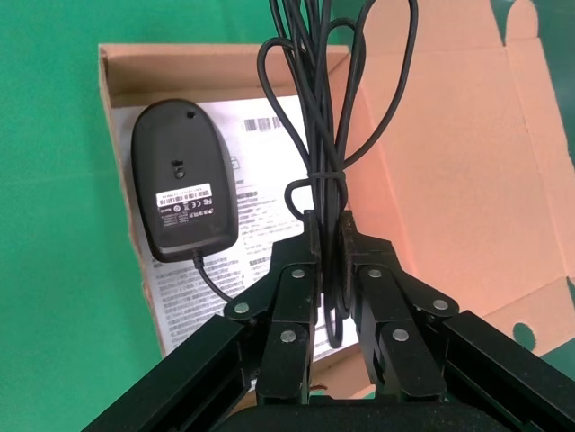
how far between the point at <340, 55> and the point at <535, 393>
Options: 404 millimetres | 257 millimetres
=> 257 millimetres
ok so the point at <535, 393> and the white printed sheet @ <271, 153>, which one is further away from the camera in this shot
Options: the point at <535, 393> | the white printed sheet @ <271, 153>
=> the white printed sheet @ <271, 153>
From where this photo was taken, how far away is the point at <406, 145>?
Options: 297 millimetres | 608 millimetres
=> 297 millimetres
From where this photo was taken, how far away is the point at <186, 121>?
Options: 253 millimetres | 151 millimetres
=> 253 millimetres
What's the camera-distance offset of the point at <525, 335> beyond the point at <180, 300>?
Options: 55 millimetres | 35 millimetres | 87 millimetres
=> 55 millimetres
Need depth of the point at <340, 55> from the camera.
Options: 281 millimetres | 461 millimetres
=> 281 millimetres
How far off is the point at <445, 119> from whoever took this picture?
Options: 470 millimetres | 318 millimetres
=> 318 millimetres
